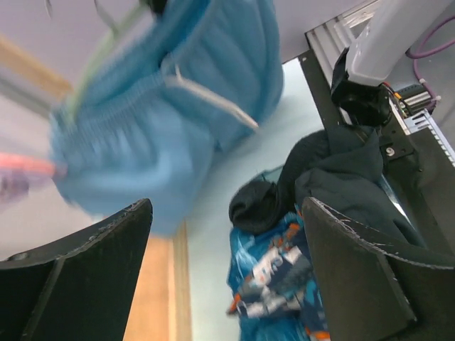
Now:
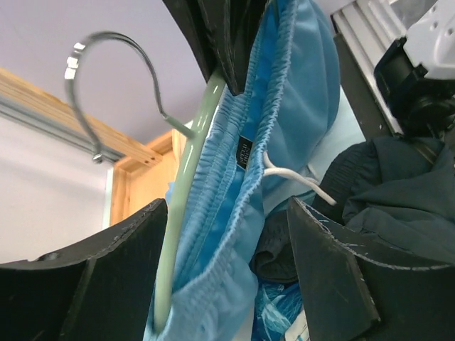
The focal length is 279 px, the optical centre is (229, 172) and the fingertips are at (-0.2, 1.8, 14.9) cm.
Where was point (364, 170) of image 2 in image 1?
[318, 148]
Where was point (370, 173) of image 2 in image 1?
[322, 151]
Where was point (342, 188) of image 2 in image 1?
[301, 162]
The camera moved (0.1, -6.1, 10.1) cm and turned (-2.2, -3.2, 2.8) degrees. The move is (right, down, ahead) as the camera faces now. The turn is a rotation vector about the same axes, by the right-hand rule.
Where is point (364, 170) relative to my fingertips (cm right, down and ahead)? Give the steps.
Match in image 1: (318, 148)
Lens distortion: small
With the camera's turn undone = (318, 148) rotated by (2.2, 3.2, -2.8) degrees = (334, 132)
Parallax in y = 132 - 170 = -38 px
Pixels from centre = 132 - 172 = -40 px
Depth = (focal length * move down - pixels from centre * move ahead) / parallax = (279 * (-6.1) - (-40) * 10.1) / (-38) = (-1701.9 - (-404)) / (-38) = -1297.9 / (-38) = 34.2 cm
Right of the camera = (x - centre x) * depth / focal length = (364 - 229) * 34.2 / 279 = 16.5 cm
Down from the camera = (y - centre y) * depth / focal length = (170 - 172) * 34.2 / 279 = -0.2 cm
From the fingertips = (right, down, depth) - fingertips = (16.5, -0.2, 34.2) - (-0.2, 1.8, 14.9) = (16.7, -2.0, 19.3) cm
Between the fingers? no
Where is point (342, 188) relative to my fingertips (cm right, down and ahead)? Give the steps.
Match in image 1: (301, 162)
Lens distortion: small
With the camera's turn undone = (301, 162) rotated by (2.2, 3.2, -2.8) degrees = (317, 147)
Parallax in y = 147 - 188 = -41 px
Pixels from centre = 147 - 172 = -25 px
Depth = (focal length * move down - pixels from centre * move ahead) / parallax = (279 * (-6.1) - (-25) * 10.1) / (-41) = (-1701.9 - (-252.5)) / (-41) = -1449.4 / (-41) = 35.4 cm
Right of the camera = (x - centre x) * depth / focal length = (342 - 229) * 35.4 / 279 = 14.3 cm
Down from the camera = (y - centre y) * depth / focal length = (188 - 172) * 35.4 / 279 = 2.0 cm
From the fingertips = (right, down, depth) - fingertips = (14.3, 2.0, 35.4) - (-0.2, 1.8, 14.9) = (14.5, 0.2, 20.5) cm
Between the fingers? no
